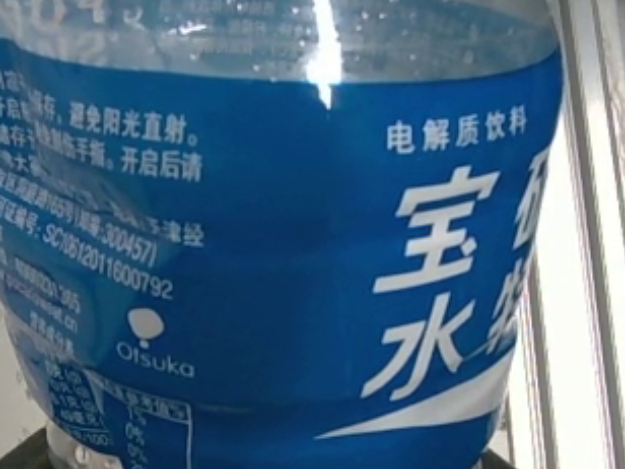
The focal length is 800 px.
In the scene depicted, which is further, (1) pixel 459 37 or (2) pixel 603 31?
(2) pixel 603 31

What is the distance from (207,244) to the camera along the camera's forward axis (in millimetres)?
61

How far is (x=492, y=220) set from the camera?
0.223ft

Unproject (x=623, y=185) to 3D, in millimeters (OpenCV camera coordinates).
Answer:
(143, -21, 382)

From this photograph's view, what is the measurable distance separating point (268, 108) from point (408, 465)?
0.038 m

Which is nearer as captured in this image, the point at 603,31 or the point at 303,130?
the point at 303,130

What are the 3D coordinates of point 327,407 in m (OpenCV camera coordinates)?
(0.001, 0.015, 0.068)

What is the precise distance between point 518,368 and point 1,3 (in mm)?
325

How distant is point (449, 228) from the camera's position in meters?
0.065

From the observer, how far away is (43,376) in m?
0.080

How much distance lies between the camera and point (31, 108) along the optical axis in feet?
0.213

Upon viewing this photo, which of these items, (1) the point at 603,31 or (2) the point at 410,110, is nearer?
(2) the point at 410,110

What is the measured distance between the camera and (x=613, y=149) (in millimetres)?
388

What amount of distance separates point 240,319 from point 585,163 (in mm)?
351

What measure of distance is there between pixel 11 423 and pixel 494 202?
0.350m

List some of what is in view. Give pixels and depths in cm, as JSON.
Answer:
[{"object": "bottle", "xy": [252, 242], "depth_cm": 6.1}]

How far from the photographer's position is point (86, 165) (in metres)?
0.063

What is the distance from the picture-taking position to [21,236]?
7.2 cm
